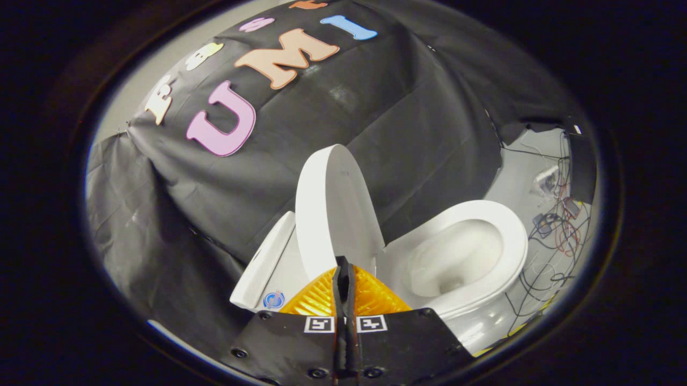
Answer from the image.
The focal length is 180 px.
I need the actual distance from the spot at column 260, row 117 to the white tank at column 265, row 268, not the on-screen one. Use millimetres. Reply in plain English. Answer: That's roughly 569 millimetres.
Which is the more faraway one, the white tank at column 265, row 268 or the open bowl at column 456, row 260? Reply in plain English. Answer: The open bowl is deeper.
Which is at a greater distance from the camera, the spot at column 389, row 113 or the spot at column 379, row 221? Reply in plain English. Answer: The spot at column 379, row 221 is more distant.
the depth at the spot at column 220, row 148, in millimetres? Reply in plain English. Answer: Close to 532 millimetres.
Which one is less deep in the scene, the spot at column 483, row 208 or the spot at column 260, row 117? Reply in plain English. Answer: The spot at column 483, row 208 is closer to the camera.
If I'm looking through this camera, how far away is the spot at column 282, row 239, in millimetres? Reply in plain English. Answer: Close to 371 millimetres.
